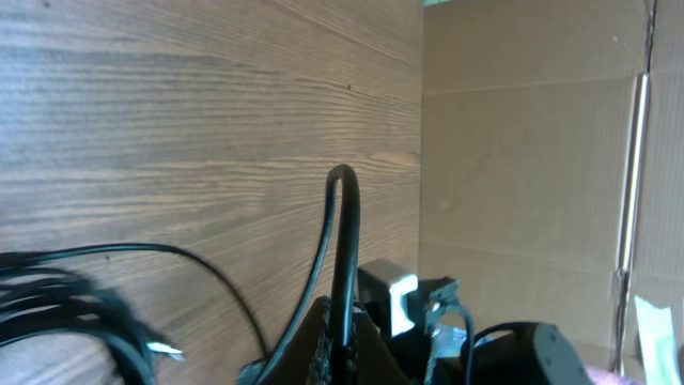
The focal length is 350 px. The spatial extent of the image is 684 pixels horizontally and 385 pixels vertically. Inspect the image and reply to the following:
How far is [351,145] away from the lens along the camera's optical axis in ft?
2.085

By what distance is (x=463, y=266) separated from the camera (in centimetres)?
86.4

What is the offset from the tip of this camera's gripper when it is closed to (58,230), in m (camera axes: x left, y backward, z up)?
(0.239, -0.194, 0.002)

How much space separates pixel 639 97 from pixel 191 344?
0.848 meters

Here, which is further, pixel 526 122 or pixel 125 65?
pixel 526 122

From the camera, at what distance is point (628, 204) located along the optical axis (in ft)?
2.190

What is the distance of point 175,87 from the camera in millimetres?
363

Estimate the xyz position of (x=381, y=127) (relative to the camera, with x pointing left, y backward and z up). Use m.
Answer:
(-0.078, -0.719, 0.135)

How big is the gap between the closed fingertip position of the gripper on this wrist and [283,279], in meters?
0.442

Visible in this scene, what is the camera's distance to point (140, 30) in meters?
0.330

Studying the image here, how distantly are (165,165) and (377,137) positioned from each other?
44.2 centimetres

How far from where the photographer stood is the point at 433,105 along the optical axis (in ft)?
2.828

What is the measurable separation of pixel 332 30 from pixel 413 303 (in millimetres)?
490

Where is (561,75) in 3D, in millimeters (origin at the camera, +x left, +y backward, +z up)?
(-449, -707, 241)

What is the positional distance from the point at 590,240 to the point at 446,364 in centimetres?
60.8

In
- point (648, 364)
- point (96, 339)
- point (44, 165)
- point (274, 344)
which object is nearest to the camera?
point (44, 165)

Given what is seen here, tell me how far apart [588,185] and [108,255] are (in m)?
0.815

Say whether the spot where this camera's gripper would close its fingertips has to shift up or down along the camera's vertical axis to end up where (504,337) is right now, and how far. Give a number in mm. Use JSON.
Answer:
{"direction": "down", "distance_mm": 71}

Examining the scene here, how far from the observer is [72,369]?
0.305 m

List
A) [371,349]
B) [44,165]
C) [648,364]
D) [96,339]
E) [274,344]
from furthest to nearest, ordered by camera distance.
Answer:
1. [648,364]
2. [274,344]
3. [96,339]
4. [44,165]
5. [371,349]

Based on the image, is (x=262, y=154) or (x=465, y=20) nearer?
(x=262, y=154)

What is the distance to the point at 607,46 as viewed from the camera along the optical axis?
661mm

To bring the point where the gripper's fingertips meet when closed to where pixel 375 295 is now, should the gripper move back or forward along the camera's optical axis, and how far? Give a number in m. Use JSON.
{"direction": "forward", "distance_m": 0.136}

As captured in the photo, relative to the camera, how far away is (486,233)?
32.42 inches

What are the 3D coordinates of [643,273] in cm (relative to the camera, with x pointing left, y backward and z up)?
(-58.1, -66.4, -15.5)

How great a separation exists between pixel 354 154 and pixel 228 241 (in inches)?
11.75

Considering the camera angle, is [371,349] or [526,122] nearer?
[371,349]
